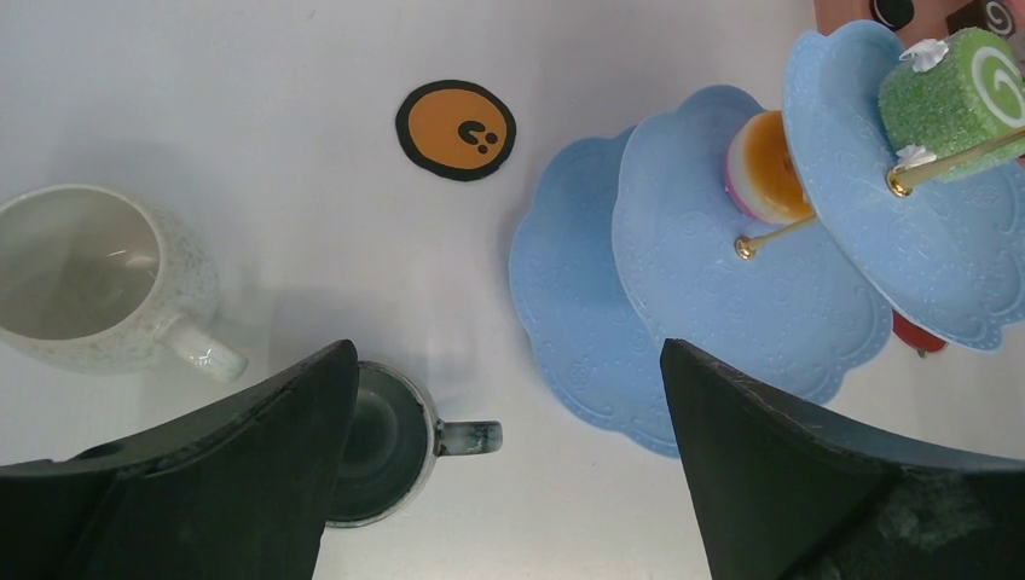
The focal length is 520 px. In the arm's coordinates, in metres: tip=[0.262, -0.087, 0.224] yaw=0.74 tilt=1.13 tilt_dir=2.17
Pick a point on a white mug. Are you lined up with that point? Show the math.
White mug: pixel (108, 271)
Going straight down, the gripper lands at: (420, 388)
Error right in the picture ≈ -0.186 m
Error up in the picture ≈ 0.065 m
Picture right, in the arm's axes = (cos(yaw), sin(yaw)) = (cos(0.74), sin(0.74)) = (0.738, 0.674)
Picture up, in the arm's axes = (-sin(yaw), cos(yaw)) = (-0.674, 0.738)
Move = error right × picture right + error up × picture up = -0.186 × (0.738, 0.674) + 0.065 × (-0.674, 0.738) = (-0.181, -0.077) m
Goal = tip + move = (0.262, -0.087) + (-0.181, -0.077) = (0.081, -0.164) m
Distance to move = √((-0.181)² + (-0.077)²) = 0.197 m
Lined up (within 0.02 m)? 0.197 ≥ 0.02, so no
